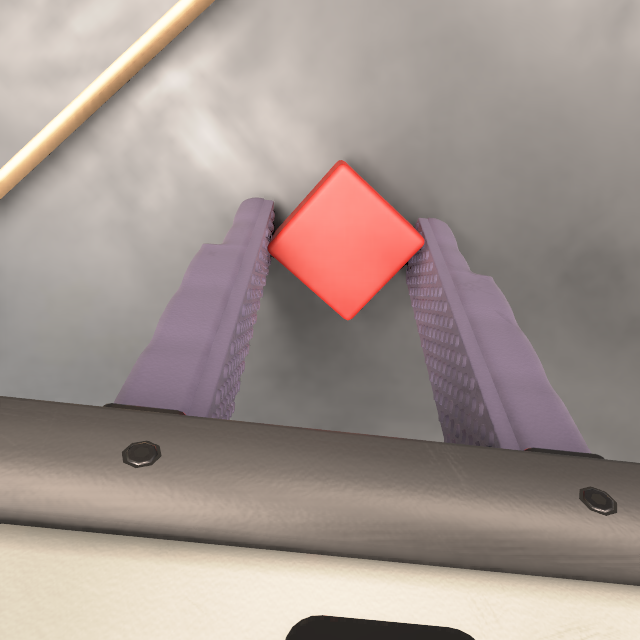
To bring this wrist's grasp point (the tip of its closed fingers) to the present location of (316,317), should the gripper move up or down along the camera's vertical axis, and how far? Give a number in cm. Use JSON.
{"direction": "down", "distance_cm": 2.7}

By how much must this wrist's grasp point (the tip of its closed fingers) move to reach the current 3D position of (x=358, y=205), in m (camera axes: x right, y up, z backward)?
(0.004, 0.006, 0.031)

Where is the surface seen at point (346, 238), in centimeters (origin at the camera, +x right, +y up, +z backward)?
(0.8, 2.5, -17.8)

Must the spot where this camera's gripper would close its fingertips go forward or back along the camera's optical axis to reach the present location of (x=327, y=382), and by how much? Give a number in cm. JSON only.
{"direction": "forward", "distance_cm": 2.0}

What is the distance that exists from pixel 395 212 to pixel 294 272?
0.04 metres

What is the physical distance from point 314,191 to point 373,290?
0.04 meters

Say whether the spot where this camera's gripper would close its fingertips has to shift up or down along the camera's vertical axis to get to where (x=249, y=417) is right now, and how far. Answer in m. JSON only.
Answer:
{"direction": "down", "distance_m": 0.067}

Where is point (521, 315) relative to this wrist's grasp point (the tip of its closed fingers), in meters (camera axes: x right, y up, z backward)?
(0.068, -0.027, -0.011)

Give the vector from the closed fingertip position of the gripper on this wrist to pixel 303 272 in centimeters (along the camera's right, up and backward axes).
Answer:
(-1.3, -1.3, 2.5)

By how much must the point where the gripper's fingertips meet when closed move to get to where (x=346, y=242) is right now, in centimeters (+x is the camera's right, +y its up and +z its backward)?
(0.0, -0.4, 2.8)

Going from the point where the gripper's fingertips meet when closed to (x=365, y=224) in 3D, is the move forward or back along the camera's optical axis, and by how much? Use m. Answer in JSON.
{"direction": "back", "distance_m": 0.030}

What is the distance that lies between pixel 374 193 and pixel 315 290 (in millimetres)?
35

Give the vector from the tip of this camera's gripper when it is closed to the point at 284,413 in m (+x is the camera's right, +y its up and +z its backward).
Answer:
(-0.022, -0.066, -0.024)

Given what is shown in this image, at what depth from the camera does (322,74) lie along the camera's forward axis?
192 mm

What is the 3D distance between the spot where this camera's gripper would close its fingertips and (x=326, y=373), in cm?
5.3

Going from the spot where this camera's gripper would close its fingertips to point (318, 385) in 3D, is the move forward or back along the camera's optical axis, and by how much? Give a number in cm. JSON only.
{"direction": "forward", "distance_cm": 2.0}

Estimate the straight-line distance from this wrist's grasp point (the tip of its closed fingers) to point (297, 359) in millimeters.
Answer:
50

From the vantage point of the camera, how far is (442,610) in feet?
0.19

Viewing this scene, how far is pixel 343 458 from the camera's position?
0.08 m

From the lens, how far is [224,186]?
20.3 cm
